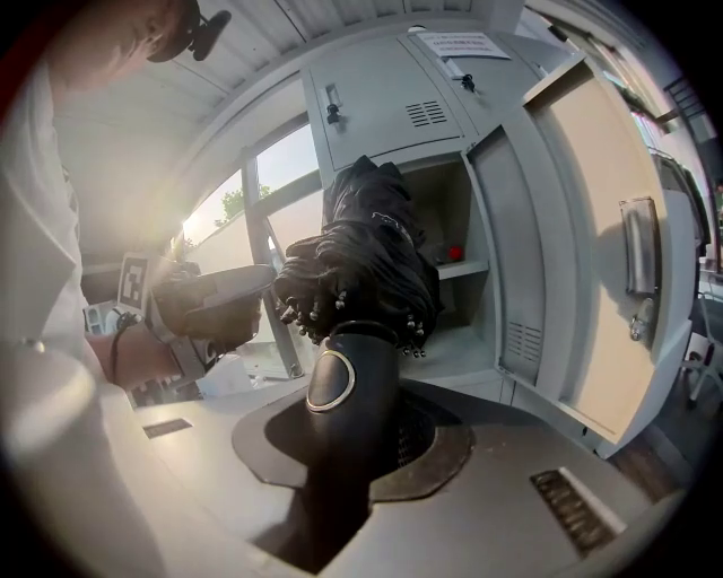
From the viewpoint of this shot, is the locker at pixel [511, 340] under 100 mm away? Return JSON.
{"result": false}
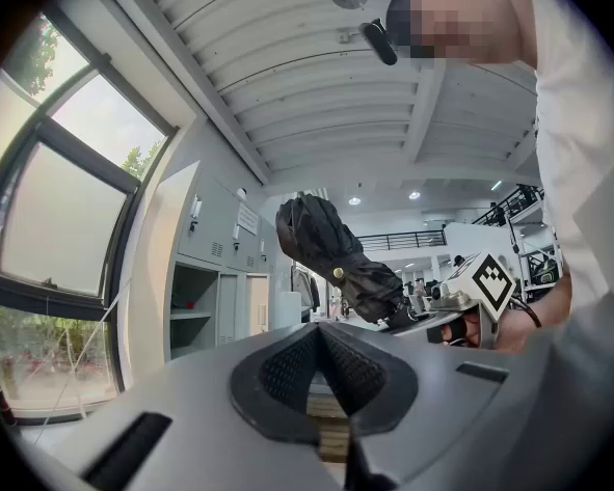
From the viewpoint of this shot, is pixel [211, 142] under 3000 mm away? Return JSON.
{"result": true}
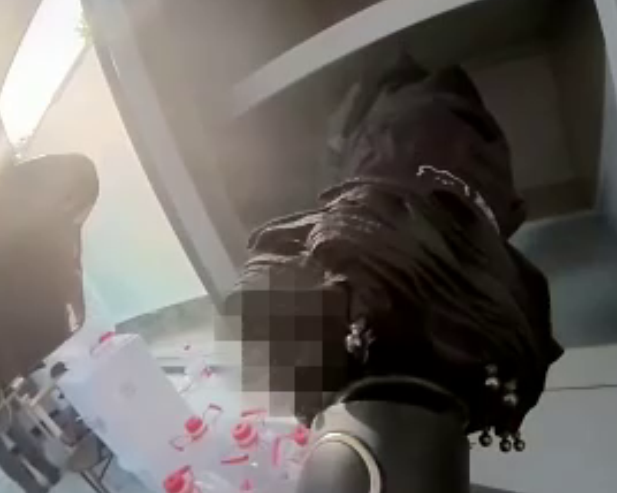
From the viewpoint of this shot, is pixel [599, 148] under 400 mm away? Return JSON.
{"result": true}
